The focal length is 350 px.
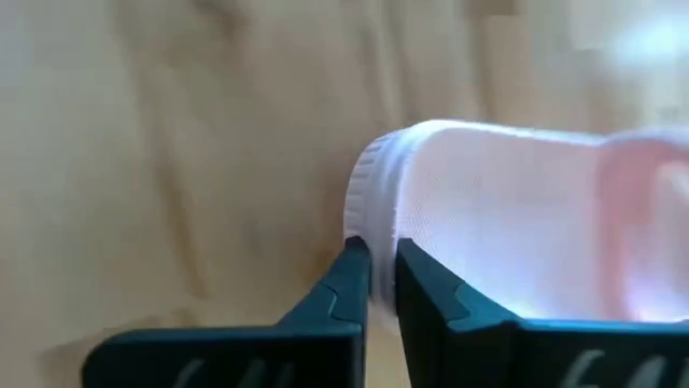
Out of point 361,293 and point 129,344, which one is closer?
point 129,344

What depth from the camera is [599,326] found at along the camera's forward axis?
0.036m

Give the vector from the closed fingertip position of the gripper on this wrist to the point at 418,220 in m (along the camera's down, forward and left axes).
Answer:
(-0.009, 0.030, -0.016)

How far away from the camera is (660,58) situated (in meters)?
0.251

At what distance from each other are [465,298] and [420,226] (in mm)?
72

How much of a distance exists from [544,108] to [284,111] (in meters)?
0.146

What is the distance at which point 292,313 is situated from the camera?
0.064m

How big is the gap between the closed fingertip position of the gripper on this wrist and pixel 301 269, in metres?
0.034

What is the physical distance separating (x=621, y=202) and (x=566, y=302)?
68 mm

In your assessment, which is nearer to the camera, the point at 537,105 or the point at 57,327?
the point at 57,327

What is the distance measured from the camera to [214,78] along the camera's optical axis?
114 mm

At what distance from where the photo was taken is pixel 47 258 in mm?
93

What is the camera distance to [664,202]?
0.650ft

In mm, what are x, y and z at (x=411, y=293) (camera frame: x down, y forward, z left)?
(24, 85, -15)

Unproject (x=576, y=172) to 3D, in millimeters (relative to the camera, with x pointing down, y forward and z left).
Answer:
(-12, 185, -120)

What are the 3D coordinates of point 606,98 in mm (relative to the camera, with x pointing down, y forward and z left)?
(-61, 218, -161)

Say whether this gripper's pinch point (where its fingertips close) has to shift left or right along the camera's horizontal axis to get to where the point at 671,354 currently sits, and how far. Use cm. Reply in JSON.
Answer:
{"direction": "right", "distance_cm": 2.2}

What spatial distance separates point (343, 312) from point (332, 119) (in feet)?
0.280

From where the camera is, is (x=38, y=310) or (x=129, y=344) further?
(x=38, y=310)

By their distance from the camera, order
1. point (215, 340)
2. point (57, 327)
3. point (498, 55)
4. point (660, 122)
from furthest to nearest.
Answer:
point (660, 122) > point (498, 55) > point (57, 327) > point (215, 340)

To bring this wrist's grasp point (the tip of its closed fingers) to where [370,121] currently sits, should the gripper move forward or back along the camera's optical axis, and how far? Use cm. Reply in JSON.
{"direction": "forward", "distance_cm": 3.1}

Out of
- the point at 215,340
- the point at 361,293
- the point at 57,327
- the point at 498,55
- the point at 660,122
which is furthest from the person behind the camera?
the point at 660,122

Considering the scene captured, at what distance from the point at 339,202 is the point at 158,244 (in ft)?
0.203

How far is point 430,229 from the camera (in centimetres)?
14.2

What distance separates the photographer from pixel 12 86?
91 mm

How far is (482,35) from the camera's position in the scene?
17.0 centimetres

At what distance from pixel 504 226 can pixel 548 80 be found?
93 mm
